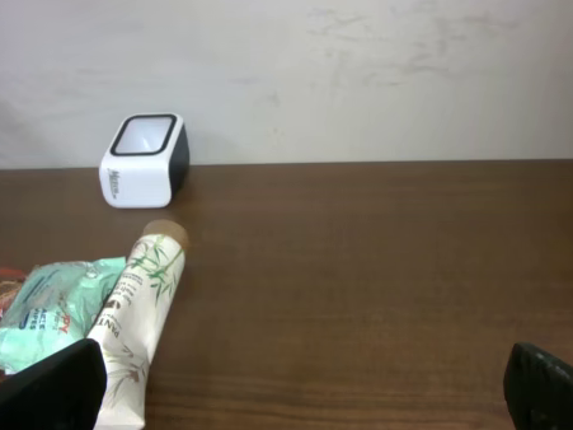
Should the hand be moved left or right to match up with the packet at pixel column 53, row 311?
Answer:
Left
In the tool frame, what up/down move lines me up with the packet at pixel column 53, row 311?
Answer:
12.0 centimeters down
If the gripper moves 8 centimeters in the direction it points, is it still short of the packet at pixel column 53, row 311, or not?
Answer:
Yes
